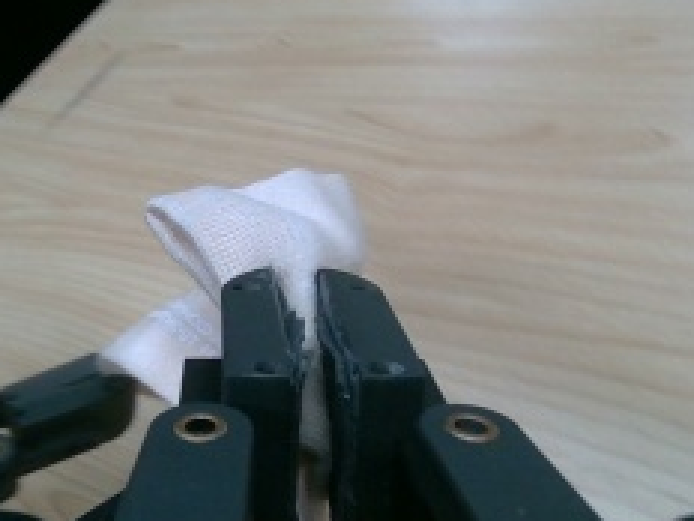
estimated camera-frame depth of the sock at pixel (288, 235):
11.9 centimeters
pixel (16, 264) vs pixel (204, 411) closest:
Pixel (204, 411)
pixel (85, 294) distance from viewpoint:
29.8 centimeters
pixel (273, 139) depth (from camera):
33.8 centimeters
